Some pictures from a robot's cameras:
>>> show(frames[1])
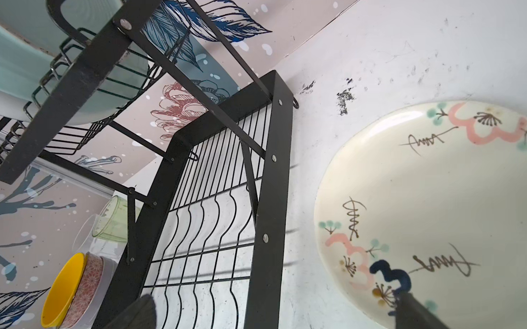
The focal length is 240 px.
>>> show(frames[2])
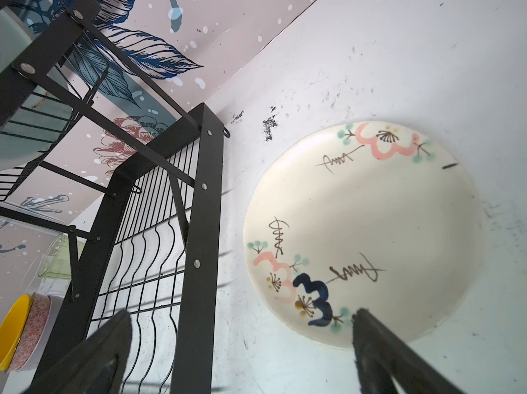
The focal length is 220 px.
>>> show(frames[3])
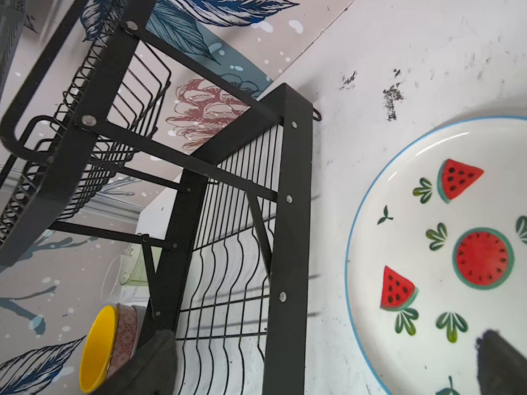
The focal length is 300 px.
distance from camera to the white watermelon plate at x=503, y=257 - 17.7 centimetres
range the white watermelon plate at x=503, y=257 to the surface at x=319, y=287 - 19.1 centimetres
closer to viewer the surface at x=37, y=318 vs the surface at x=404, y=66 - The surface at x=404, y=66
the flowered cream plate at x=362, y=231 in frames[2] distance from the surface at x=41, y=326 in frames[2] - 51.9 centimetres
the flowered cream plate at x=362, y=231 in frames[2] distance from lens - 20.3 centimetres
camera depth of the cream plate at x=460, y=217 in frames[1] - 18.1 centimetres
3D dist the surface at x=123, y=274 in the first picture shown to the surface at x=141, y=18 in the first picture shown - 34.8 centimetres
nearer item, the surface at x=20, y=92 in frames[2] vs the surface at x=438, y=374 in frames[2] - The surface at x=438, y=374 in frames[2]
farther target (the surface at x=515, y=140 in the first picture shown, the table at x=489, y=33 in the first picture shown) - The table at x=489, y=33 in the first picture shown
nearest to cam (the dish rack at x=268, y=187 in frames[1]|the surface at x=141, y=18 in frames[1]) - The surface at x=141, y=18 in frames[1]
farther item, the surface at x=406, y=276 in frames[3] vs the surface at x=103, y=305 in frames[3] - The surface at x=103, y=305 in frames[3]
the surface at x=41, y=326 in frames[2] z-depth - 34.5 centimetres
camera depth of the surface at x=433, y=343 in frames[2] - 16.0 centimetres
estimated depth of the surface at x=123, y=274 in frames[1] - 38.5 centimetres
